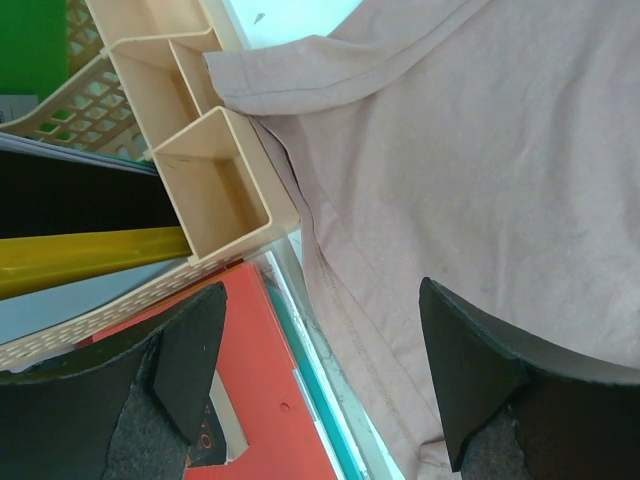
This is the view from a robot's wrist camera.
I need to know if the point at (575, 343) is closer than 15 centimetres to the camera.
no
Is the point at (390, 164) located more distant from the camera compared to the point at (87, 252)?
yes
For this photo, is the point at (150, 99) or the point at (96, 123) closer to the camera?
the point at (150, 99)
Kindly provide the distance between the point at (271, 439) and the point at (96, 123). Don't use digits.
thirty-one centimetres
